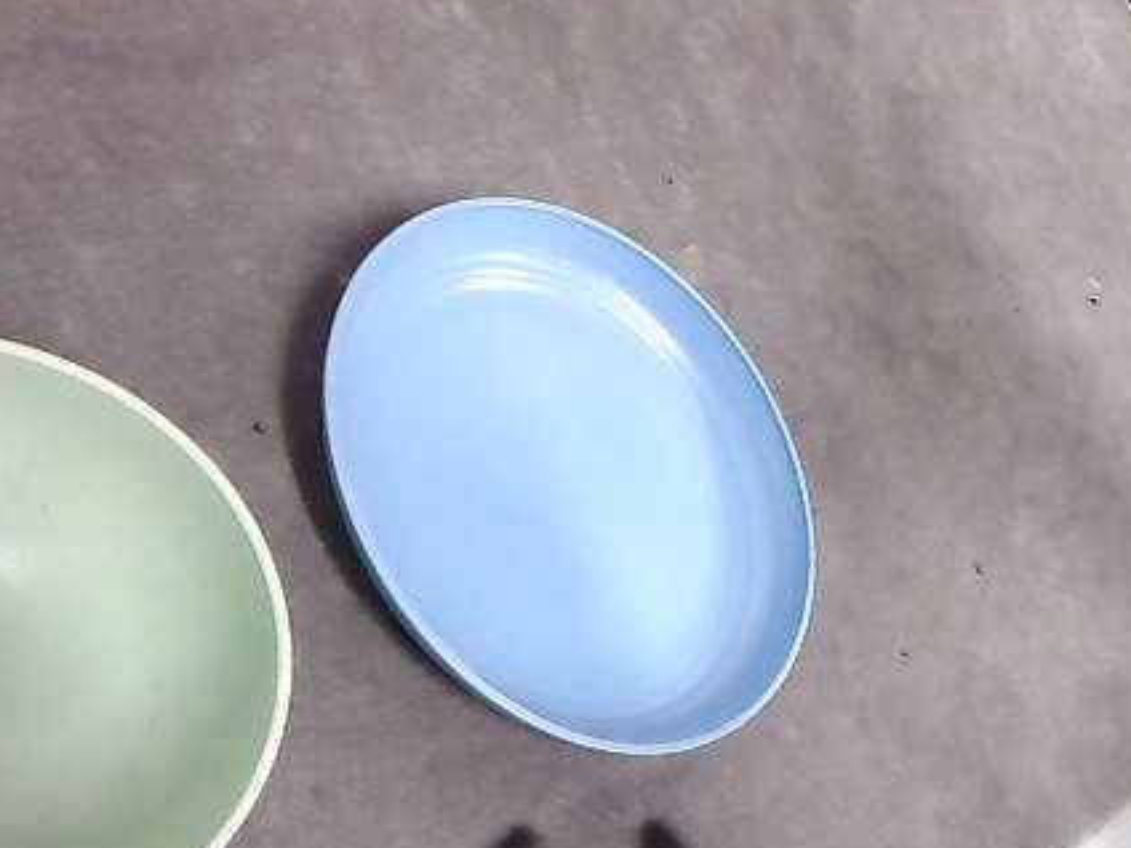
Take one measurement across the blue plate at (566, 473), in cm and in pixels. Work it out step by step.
Actual size ≈ 19.5 cm
Opposite edges: (434, 211), (700, 743)
Size in pixels = √((700 - 434)² + (743 - 211)²) = 595 px
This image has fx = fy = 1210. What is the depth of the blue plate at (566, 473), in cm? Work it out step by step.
Depth = focal length · actual size / size in pixels = 1210 · 19.5 / 595 = 39.7 cm
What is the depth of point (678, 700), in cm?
40.8
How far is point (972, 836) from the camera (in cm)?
49.5
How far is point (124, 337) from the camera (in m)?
0.347
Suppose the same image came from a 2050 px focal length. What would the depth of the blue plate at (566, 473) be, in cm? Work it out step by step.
Depth = focal length · actual size / size in pixels = 2050 · 19.5 / 595 = 67.2 cm
